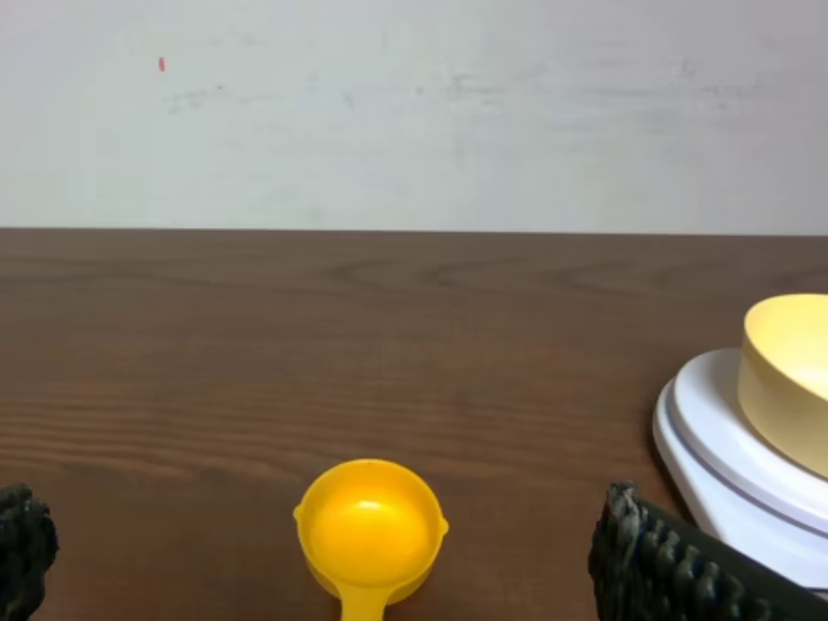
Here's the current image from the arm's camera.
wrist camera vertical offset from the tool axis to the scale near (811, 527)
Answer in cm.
down 12.3 centimeters
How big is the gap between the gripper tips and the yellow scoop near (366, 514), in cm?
20.4 centimeters
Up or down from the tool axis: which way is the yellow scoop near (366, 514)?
down
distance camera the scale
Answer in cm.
25.7 centimeters
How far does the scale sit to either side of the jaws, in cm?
right 21.6 centimeters
